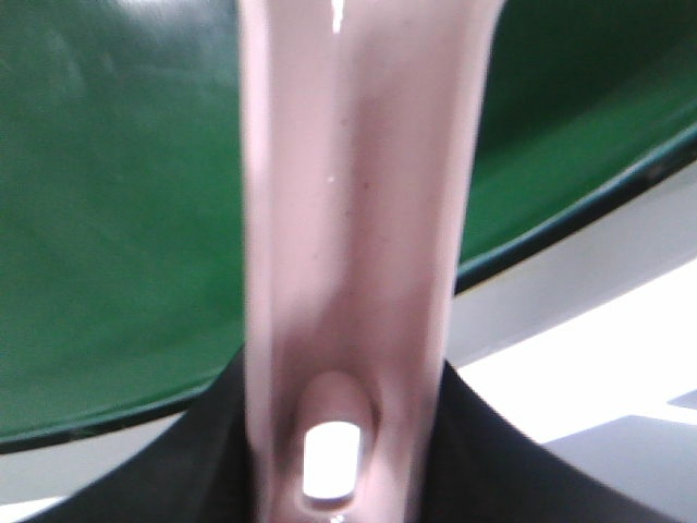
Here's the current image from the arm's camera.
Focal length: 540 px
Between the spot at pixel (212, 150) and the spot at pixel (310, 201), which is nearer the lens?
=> The spot at pixel (310, 201) is the nearer one.
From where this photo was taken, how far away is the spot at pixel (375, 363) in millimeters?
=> 96 millimetres or so.
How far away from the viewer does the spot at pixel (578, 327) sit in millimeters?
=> It's roughly 166 millimetres from the lens.
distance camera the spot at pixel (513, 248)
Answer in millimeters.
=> Around 198 millimetres.
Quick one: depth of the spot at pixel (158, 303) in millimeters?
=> The depth is 237 millimetres.
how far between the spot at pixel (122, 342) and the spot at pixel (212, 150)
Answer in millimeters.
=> approx 122 millimetres
